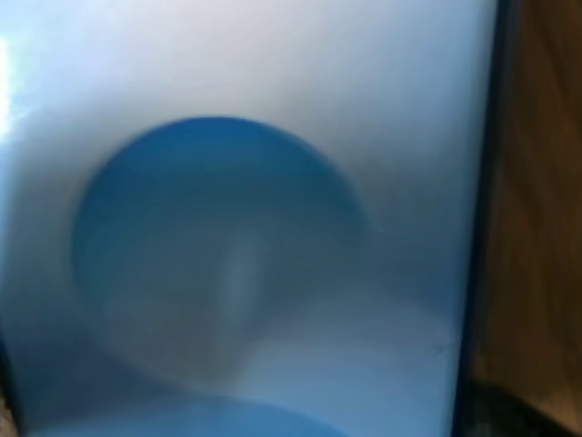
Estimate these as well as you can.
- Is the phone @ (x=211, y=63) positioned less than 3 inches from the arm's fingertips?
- Yes.
